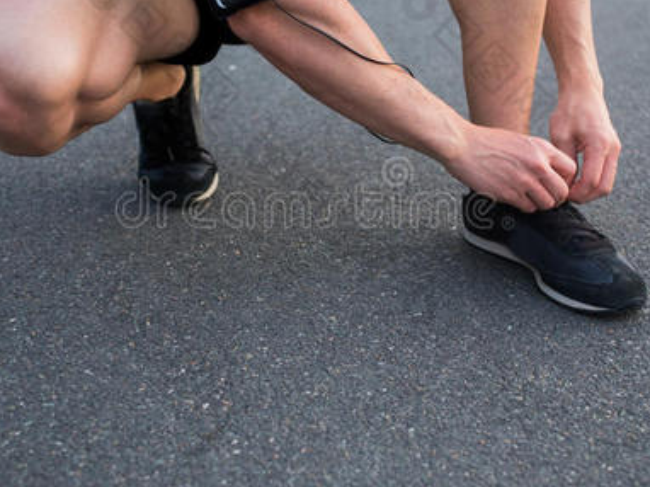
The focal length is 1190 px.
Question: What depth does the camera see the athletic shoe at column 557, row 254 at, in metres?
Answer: 1.439 metres.

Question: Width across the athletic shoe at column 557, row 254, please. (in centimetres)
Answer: 10.5 centimetres.

